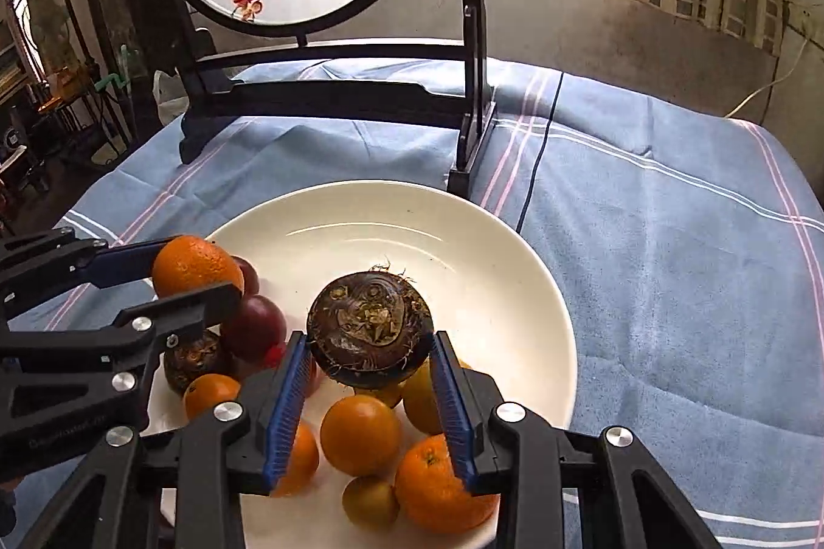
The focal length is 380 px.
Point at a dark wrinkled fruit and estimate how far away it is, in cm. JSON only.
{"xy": [370, 325], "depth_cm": 11.0}
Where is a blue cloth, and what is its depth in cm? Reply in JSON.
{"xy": [684, 240], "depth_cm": 22.5}
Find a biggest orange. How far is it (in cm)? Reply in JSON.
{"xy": [191, 262], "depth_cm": 14.7}
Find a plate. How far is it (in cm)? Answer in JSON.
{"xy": [488, 289], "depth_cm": 21.8}
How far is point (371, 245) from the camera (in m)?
0.262
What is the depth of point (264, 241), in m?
0.269
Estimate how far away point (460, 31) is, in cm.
86.6
